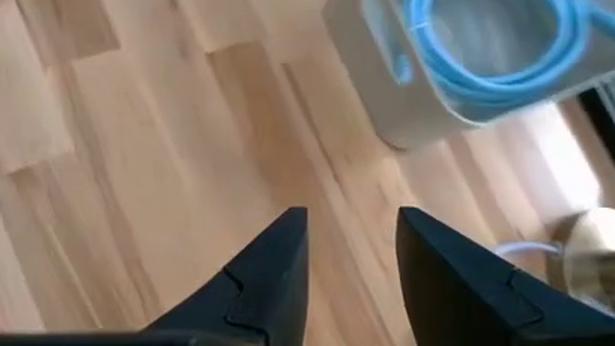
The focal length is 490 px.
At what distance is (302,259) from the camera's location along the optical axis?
89 mm

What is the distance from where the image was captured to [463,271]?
0.243 feet

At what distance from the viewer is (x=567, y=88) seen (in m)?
0.285

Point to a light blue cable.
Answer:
[499,9]

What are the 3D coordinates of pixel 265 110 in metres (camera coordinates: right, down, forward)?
(-0.026, -0.039, 0.301)

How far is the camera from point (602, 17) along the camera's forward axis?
321 millimetres

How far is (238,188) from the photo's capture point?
286 mm

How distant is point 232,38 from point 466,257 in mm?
257

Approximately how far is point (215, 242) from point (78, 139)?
0.093 m

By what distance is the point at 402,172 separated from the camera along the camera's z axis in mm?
325

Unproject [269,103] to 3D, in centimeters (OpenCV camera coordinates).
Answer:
(-2.3, -4.4, 30.4)

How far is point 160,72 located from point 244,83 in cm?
5.0

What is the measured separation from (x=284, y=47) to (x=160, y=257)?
152mm

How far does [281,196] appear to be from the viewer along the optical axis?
293 mm

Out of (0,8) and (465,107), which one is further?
(465,107)

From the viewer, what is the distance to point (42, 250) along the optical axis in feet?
0.806

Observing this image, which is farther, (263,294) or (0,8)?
(0,8)

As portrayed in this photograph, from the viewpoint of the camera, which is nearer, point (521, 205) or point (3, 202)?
point (3, 202)
